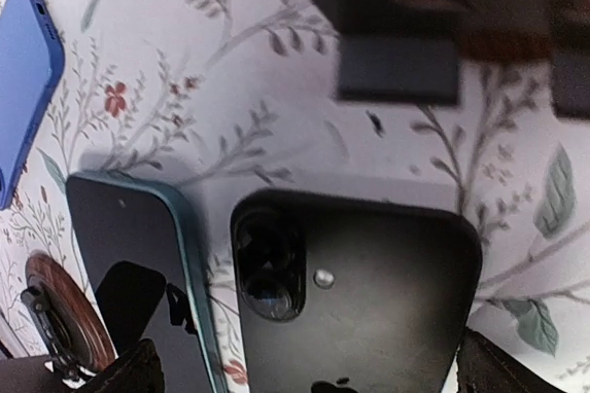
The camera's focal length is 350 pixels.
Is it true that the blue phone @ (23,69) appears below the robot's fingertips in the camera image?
no
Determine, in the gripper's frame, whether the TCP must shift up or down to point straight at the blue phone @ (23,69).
up
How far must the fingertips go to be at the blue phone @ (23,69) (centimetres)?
17.6 cm
